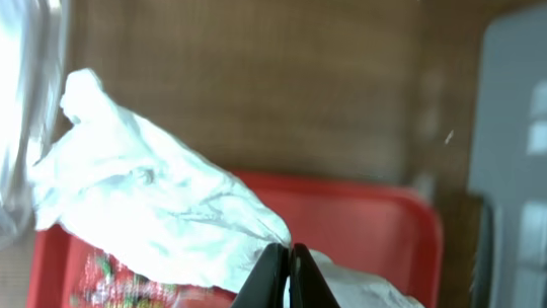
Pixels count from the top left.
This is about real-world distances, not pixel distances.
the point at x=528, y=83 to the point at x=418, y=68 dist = 0.086 metres
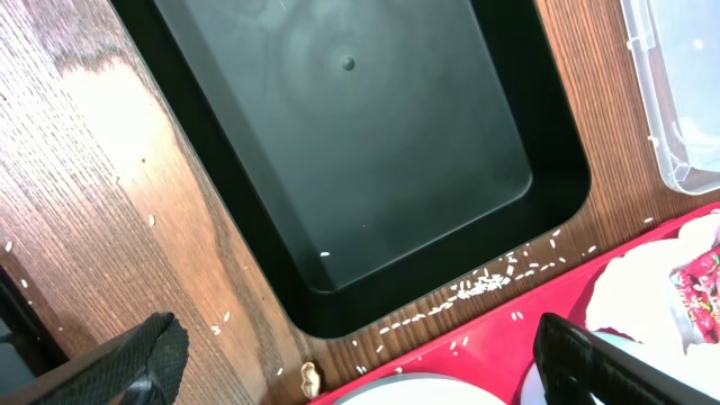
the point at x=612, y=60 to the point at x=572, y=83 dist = 0.032 metres
